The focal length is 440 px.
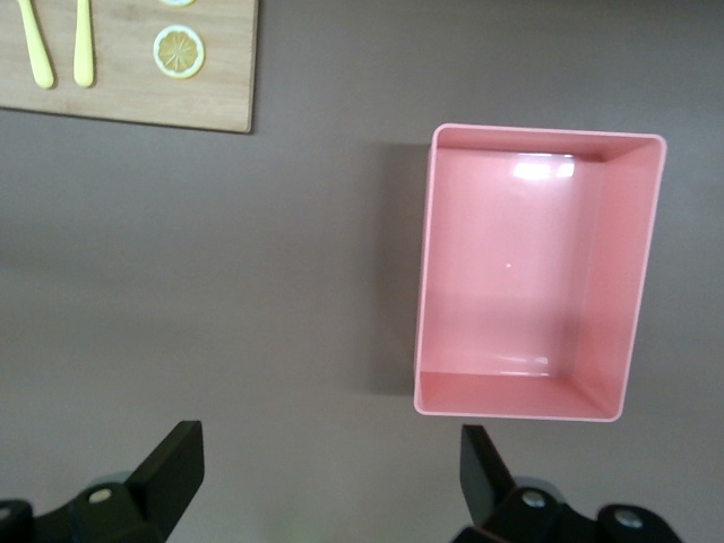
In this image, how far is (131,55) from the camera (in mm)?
518

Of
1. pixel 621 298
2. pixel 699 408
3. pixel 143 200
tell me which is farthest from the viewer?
pixel 699 408

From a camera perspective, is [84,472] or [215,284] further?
[84,472]

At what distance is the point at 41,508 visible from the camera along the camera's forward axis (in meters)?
0.64

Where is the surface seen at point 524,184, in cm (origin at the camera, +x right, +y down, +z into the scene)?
(20.0, -11.1, 54.8)

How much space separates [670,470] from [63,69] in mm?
957

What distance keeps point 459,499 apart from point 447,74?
580 mm

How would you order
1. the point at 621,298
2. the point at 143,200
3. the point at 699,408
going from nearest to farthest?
the point at 621,298
the point at 143,200
the point at 699,408

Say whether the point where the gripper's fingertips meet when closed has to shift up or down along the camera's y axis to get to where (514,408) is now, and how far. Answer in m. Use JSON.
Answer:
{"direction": "down", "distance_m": 0.100}

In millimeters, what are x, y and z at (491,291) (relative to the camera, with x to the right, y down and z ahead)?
(167, 24, 575)

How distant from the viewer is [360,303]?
22.85 inches

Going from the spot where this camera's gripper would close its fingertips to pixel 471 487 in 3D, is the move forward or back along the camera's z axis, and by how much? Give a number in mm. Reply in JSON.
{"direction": "back", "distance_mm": 31}

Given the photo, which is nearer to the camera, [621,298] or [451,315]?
[621,298]

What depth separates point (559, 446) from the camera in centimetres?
61.2

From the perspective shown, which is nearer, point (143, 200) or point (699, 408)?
point (143, 200)

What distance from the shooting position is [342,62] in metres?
0.52

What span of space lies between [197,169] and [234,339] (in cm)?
22.8

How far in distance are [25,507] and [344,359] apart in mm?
496

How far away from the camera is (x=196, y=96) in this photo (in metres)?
0.53

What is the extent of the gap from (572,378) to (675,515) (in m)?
0.27

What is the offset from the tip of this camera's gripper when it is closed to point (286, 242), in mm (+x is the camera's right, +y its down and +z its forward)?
(-90, -99, 403)

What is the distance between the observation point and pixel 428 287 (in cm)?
57.5

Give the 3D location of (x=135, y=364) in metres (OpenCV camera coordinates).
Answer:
(-0.317, 0.126, 0.600)

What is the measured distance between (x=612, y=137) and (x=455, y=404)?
1.111 feet

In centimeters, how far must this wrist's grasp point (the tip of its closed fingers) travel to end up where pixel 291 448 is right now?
50.4

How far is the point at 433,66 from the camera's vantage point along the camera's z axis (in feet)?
1.72

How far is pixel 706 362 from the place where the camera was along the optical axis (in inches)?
23.00
